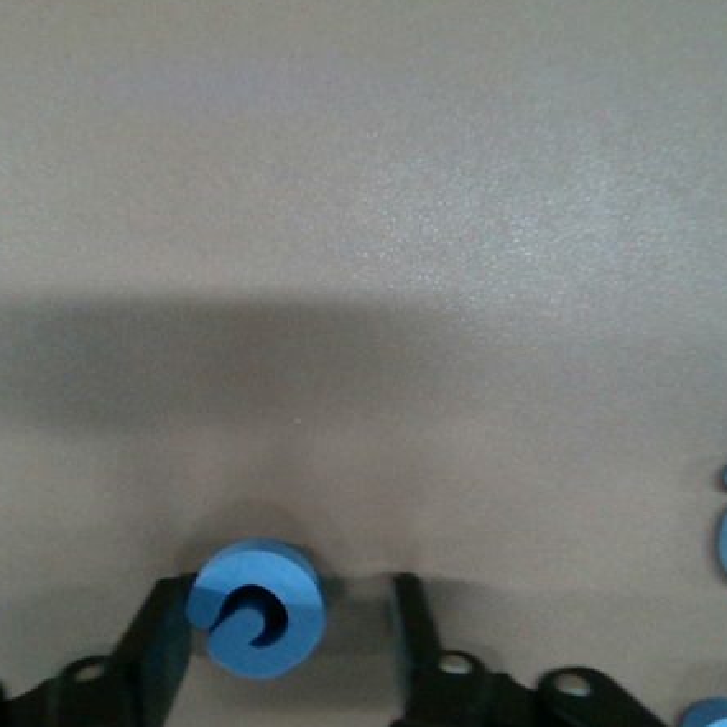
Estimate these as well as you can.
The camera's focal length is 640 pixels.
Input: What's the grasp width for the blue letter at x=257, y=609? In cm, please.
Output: About 3 cm.
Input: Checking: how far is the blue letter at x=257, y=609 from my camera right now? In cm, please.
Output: Approximately 14 cm.
